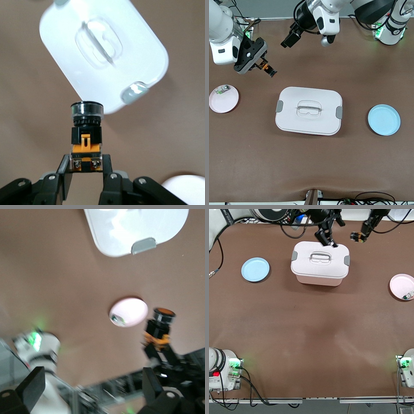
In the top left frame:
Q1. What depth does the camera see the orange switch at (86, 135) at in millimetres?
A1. Approximately 148mm.

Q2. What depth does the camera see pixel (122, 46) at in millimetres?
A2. Approximately 404mm.

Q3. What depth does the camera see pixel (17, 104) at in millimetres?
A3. Approximately 640mm.

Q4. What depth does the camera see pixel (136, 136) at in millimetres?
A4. Approximately 559mm.

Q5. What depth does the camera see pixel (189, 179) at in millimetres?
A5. Approximately 528mm.

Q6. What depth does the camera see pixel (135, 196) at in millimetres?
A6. Approximately 104mm.

